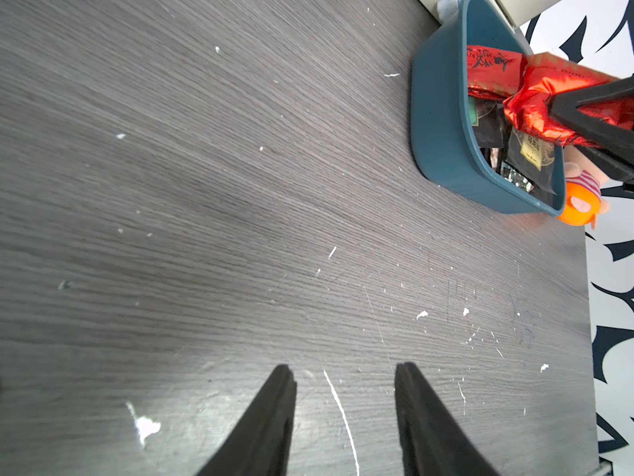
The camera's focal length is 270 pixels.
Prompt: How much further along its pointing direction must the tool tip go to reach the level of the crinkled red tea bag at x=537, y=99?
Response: Close to 17 centimeters.

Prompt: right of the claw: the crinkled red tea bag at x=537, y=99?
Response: Yep

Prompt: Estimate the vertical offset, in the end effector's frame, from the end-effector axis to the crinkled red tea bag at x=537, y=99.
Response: It's 8 centimeters up.

